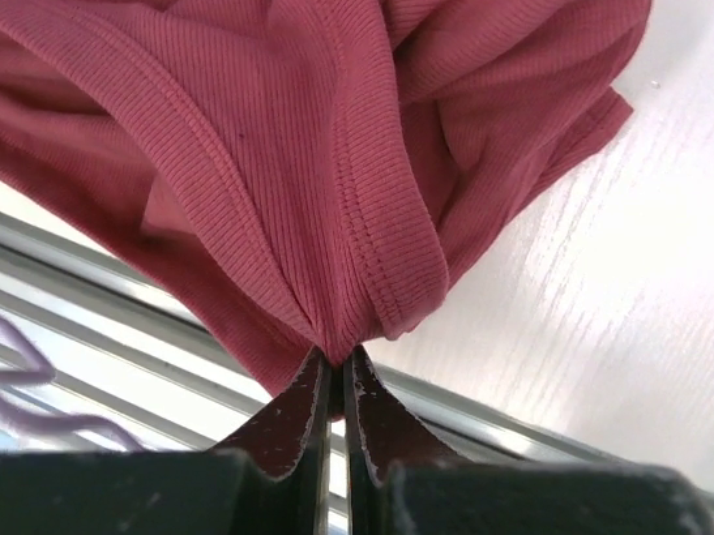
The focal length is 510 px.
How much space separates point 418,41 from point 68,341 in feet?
0.701

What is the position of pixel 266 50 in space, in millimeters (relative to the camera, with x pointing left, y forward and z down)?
(25, 144, -61)

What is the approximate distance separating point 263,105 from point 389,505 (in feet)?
0.409

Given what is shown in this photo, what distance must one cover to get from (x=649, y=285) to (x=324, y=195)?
0.406 feet

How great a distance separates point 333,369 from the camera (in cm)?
12.2

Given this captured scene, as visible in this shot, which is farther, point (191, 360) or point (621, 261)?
point (191, 360)

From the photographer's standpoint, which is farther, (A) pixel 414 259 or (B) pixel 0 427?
(B) pixel 0 427

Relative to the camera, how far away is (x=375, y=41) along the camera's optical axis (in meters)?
0.131

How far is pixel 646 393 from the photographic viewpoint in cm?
18.9

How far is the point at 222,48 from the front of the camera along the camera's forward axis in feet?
0.461

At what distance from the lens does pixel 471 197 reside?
159 mm

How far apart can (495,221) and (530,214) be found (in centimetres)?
3.2

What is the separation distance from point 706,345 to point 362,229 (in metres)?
0.140

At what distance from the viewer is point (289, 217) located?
13.2cm

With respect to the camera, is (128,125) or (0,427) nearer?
(128,125)

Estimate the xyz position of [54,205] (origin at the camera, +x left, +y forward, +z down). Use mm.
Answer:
(112, 186, -23)

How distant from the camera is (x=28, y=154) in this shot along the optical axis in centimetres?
18.9

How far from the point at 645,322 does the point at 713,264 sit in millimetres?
29

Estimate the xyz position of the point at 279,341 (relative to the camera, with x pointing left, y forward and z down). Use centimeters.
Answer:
(2.8, 18.4, 2.7)

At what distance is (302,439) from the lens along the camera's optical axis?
8.0cm

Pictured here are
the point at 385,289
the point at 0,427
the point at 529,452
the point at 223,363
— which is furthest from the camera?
the point at 0,427

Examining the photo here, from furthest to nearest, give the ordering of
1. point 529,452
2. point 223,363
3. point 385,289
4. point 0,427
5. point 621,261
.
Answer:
point 0,427 → point 223,363 → point 529,452 → point 621,261 → point 385,289

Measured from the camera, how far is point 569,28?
0.139 m
